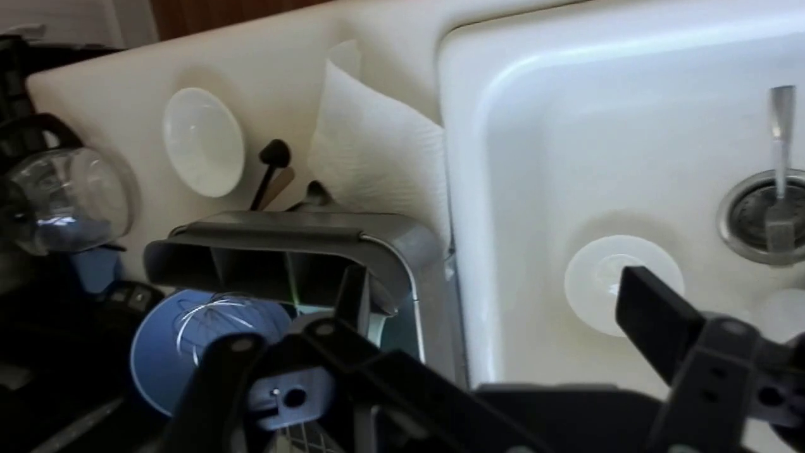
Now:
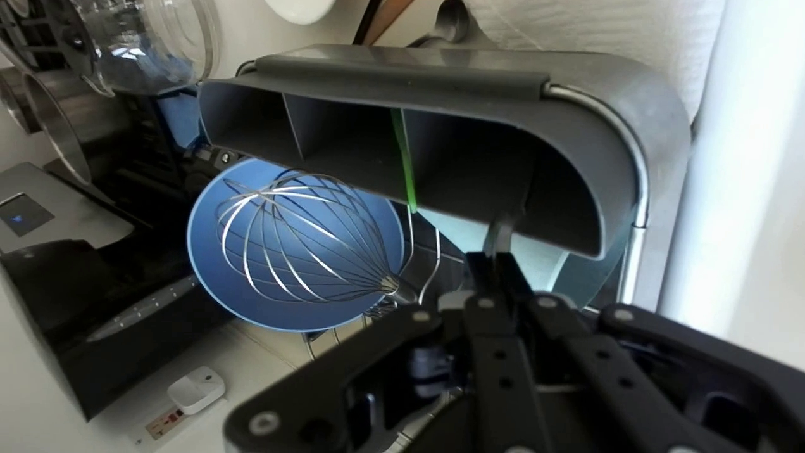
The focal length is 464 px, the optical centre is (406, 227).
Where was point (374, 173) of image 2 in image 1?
[273, 290]
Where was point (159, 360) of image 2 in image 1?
out of view
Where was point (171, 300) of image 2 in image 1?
[87, 429]
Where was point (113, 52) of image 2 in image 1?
[47, 221]
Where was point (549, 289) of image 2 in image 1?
[377, 342]
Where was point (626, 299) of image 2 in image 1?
[419, 342]
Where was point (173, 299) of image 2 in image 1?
[89, 427]
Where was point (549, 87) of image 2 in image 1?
[361, 235]
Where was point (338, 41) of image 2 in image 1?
[240, 208]
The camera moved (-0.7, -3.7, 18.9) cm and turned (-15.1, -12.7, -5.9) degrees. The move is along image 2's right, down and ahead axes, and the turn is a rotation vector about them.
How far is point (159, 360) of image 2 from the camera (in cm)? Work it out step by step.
Match in image 1: out of view, so can't triangulate
Estimated depth ≈ 60.8 cm
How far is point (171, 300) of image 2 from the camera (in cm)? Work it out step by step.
Match in image 1: (87, 429)
Lens distortion: small
With the camera's turn undone = (87, 429) rotated by (15.1, 12.7, 5.9) degrees = (225, 259)
Shift in x = 225 - 171 = 54 px
Pixels from centre = 225 - 406 = -181 px
Depth = (focal length × move right - pixels from centre × move ahead) / shift = (464 × (-0.7) - (-181) × 18.9) / 54 = (-324.8 - (-3420.9)) / 54 = 3096.1 / 54 = 57.3 cm
